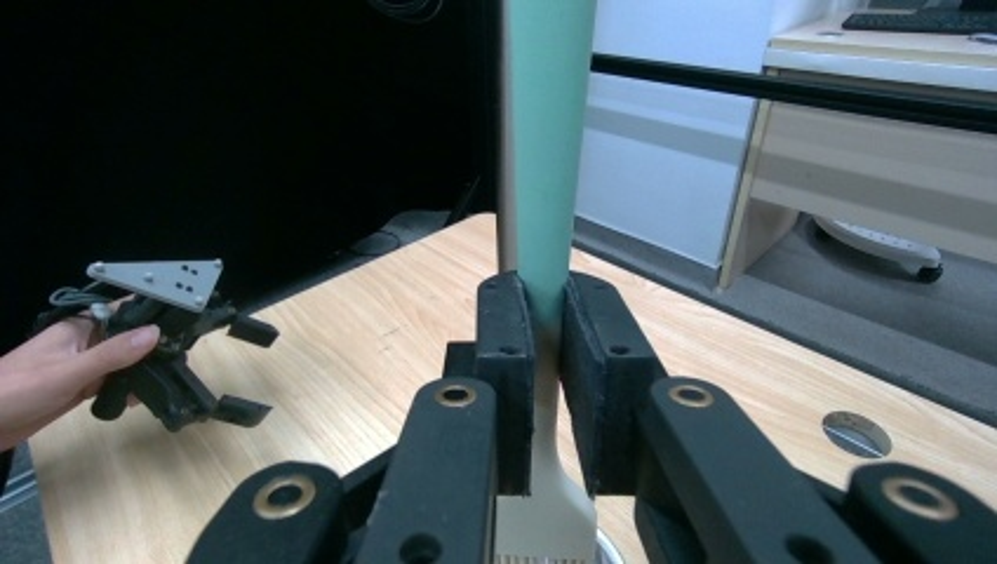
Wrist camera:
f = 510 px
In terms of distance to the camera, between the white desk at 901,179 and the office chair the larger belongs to the office chair.
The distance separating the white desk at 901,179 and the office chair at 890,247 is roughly 593 millimetres.
